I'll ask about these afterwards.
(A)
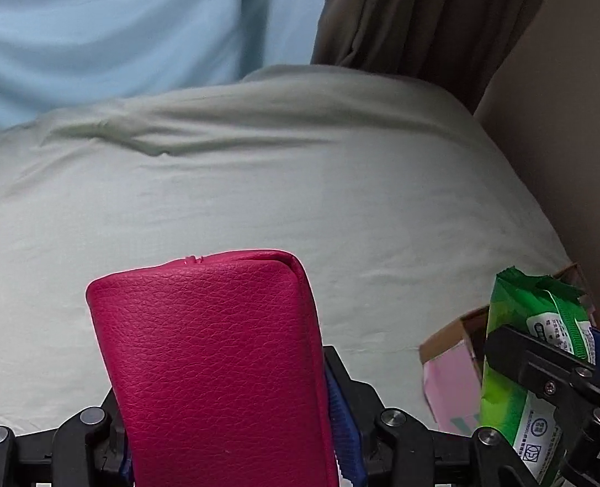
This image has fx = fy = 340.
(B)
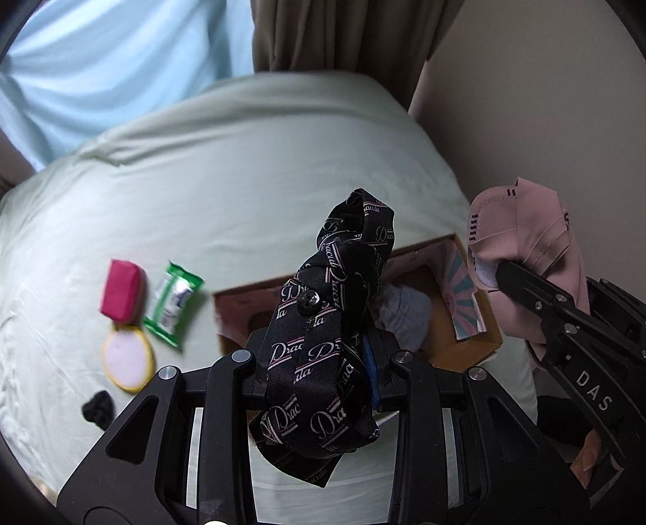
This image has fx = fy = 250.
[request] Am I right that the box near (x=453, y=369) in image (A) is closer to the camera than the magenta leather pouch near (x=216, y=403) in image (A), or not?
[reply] no
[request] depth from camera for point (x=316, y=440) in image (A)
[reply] 8.0 cm
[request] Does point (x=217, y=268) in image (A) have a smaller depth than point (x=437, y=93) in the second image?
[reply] yes
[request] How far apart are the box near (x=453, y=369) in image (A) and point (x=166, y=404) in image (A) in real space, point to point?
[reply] 33.3 cm
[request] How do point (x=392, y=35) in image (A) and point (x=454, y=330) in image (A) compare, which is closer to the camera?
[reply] point (x=454, y=330) in image (A)
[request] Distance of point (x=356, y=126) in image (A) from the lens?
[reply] 62.8 cm
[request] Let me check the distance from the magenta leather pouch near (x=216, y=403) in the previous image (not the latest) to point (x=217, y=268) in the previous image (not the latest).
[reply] 3.5 cm
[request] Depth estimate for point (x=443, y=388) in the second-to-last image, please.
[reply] 33.3 cm
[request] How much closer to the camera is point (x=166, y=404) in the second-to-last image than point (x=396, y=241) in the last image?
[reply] 33.4 cm
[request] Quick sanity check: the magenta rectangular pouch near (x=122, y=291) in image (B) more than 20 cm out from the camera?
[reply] yes
